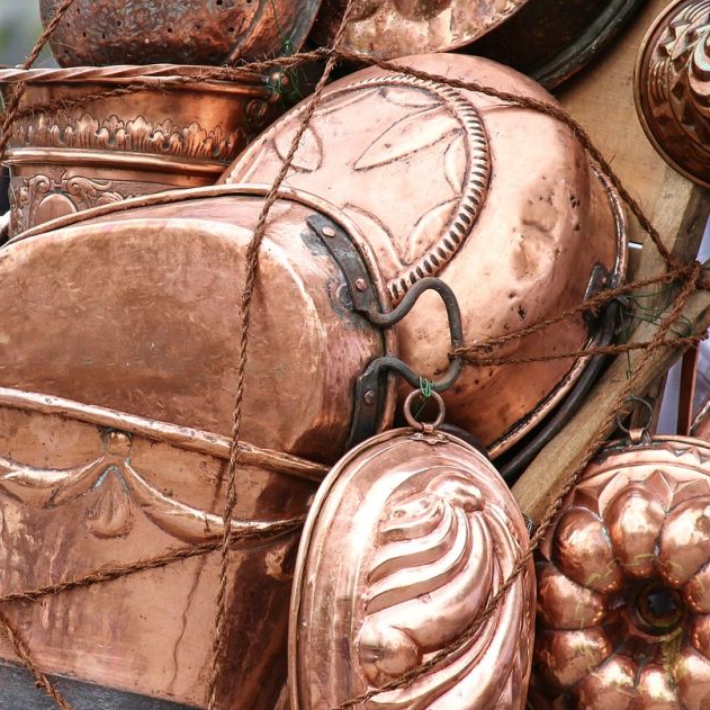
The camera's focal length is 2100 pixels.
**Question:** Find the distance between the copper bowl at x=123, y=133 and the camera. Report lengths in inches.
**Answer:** around 63.5 in

